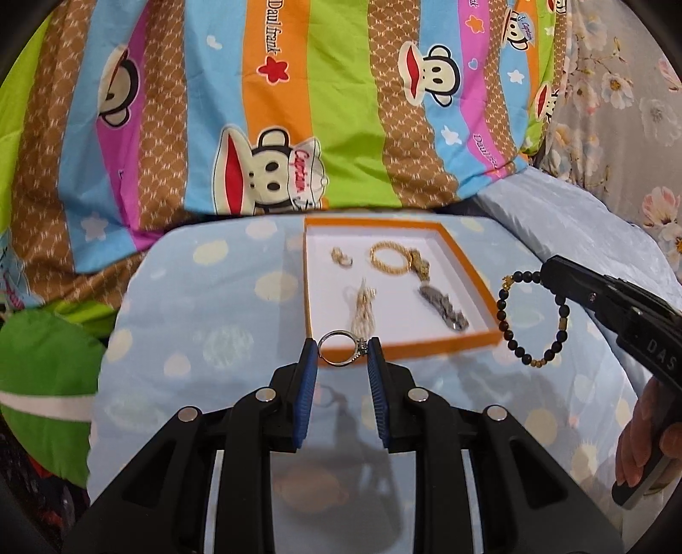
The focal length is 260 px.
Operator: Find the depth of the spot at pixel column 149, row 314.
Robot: Roughly 23.3 centimetres
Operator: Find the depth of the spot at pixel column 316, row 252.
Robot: Roughly 33.8 centimetres
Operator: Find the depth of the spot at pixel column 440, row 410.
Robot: Roughly 6.6 centimetres
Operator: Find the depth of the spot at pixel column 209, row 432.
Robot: Roughly 6.2 centimetres
